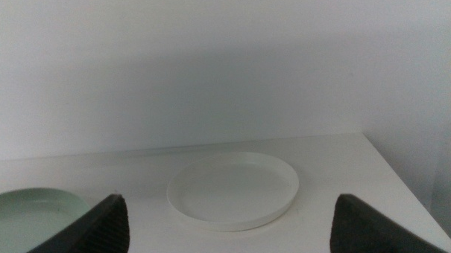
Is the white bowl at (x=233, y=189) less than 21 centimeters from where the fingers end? No
